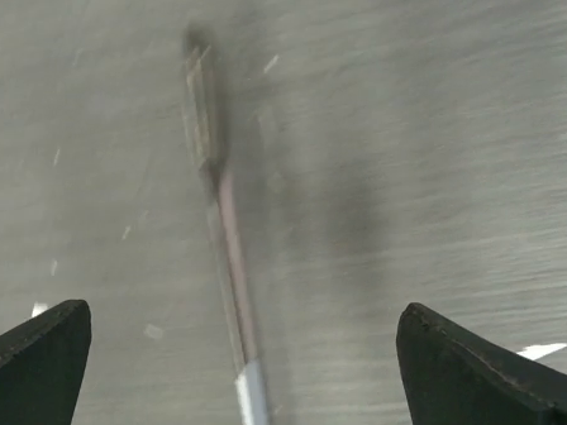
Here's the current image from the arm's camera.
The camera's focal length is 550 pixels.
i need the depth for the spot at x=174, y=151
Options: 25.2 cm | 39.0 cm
25.2 cm
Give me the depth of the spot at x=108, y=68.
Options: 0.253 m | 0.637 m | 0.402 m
0.253 m
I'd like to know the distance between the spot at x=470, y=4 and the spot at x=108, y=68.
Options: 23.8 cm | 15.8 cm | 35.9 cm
15.8 cm
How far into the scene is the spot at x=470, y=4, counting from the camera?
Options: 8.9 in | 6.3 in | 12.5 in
8.9 in
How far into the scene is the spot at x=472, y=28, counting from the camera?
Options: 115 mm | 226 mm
226 mm
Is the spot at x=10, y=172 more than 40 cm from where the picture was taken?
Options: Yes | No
No
